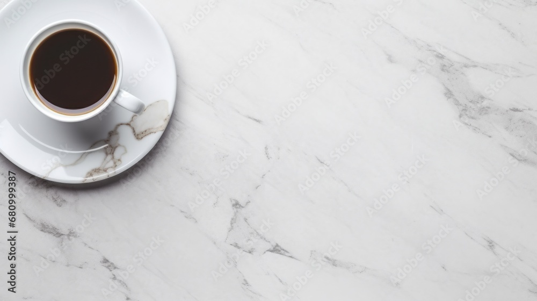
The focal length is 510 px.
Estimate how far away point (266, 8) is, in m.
0.467
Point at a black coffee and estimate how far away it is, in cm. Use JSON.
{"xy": [73, 71], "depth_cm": 40.9}
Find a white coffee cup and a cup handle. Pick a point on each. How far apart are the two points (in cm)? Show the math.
White coffee cup: at (79, 113), depth ≈ 41.3 cm
Cup handle: at (130, 102), depth ≈ 38.3 cm
Difference across the image ≈ 5.0 cm
Depth difference = 41.3 - 38.3 = 3.0 cm
Distance = sqrt(difference across the image^2 + depth difference^2) = sqrt(5.0^2 + 3.0^2) = 5.8 cm
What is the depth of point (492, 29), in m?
0.485
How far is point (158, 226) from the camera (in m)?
0.468
